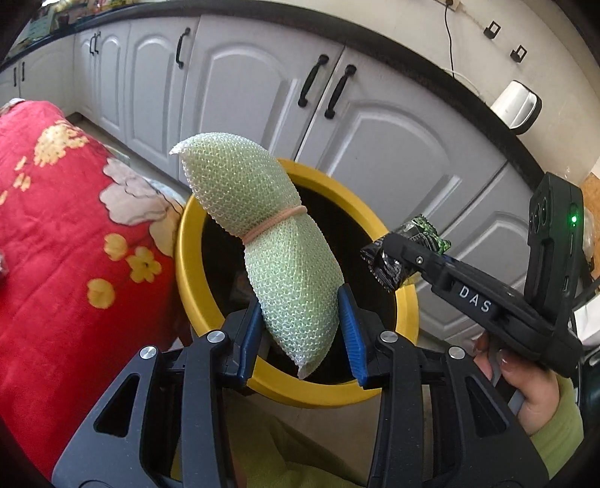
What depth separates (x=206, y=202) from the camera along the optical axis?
0.312 ft

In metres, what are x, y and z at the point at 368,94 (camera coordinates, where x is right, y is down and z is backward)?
(0.131, -0.279, -0.368)

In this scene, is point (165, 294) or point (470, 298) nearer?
point (470, 298)

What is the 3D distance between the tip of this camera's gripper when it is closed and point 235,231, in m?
0.055

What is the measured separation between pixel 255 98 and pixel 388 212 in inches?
16.26

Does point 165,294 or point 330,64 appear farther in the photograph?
point 330,64

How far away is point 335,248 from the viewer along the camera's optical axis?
34.9cm

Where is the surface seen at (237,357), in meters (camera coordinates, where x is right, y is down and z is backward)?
(-0.021, 0.041, -0.070)

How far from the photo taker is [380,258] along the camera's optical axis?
0.179m

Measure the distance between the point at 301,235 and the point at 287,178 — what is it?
0.106 feet

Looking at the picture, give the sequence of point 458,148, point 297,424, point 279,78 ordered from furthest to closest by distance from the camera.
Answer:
point 297,424
point 279,78
point 458,148

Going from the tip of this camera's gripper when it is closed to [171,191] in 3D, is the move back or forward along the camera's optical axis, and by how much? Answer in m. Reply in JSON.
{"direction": "forward", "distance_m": 0.053}

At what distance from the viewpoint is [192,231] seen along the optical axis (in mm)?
156

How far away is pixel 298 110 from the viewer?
0.447 meters

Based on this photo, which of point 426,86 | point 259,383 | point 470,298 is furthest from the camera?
point 426,86

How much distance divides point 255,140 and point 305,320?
0.541 metres

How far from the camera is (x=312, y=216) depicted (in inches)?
12.93

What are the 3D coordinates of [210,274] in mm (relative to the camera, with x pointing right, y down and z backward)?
(-69, 27, -167)

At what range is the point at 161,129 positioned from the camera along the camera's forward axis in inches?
25.12

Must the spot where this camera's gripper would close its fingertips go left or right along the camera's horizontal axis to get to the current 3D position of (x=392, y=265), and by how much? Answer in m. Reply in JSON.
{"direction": "right", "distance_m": 0.075}

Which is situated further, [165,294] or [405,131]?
[405,131]

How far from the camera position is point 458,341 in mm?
704

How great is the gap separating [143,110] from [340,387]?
3.174 ft

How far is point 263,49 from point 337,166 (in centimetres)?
32.2

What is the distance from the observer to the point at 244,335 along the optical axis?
3.12 inches

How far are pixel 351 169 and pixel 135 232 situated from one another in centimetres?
45.2

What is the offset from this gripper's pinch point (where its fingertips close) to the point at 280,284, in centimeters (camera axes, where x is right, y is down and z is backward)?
(-0.8, -1.6, 3.6)
